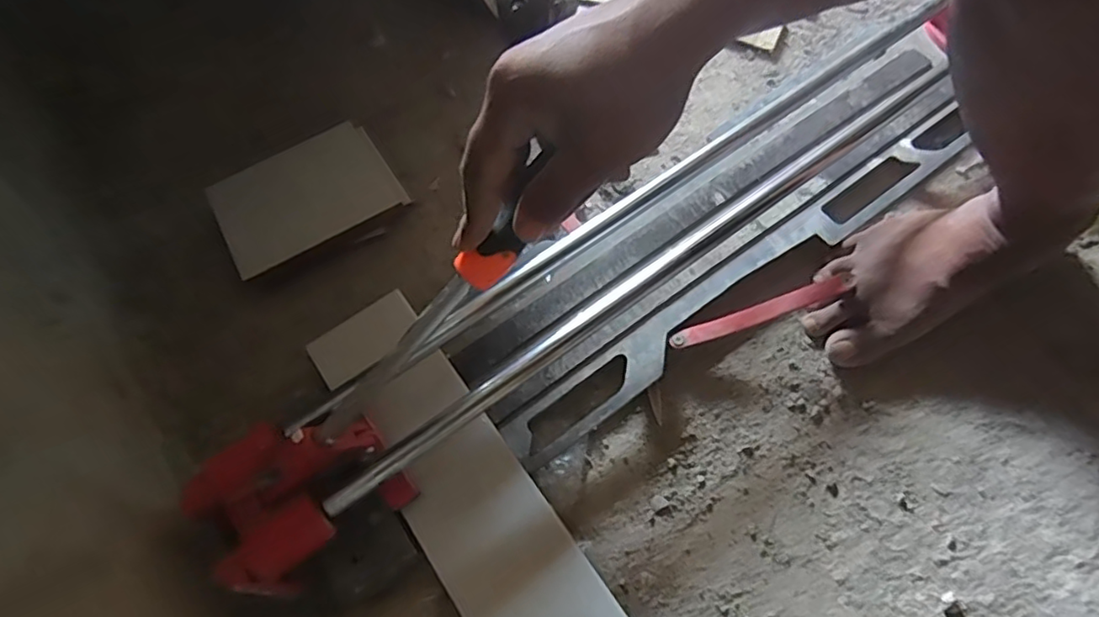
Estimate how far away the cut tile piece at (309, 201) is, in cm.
51.0
